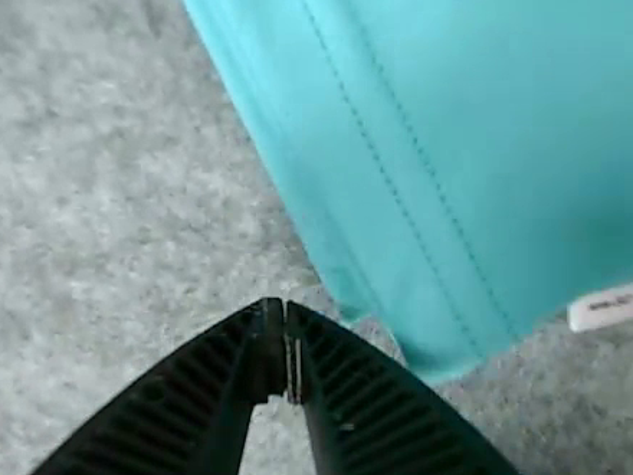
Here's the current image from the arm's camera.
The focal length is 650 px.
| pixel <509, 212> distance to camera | 12 centimeters |
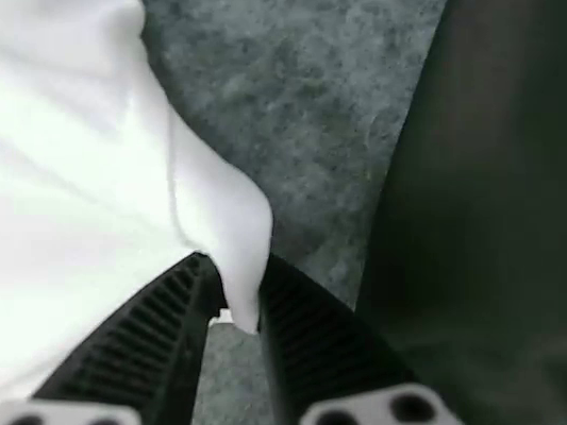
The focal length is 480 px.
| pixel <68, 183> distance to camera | 13 centimeters |
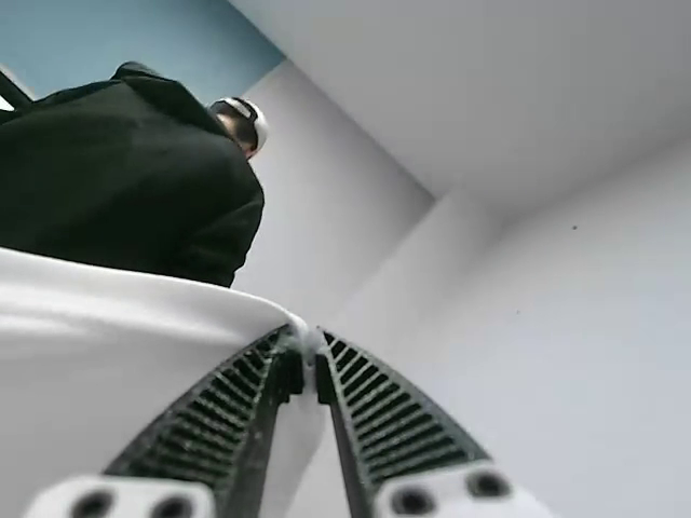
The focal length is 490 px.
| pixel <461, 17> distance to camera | 164 centimeters |
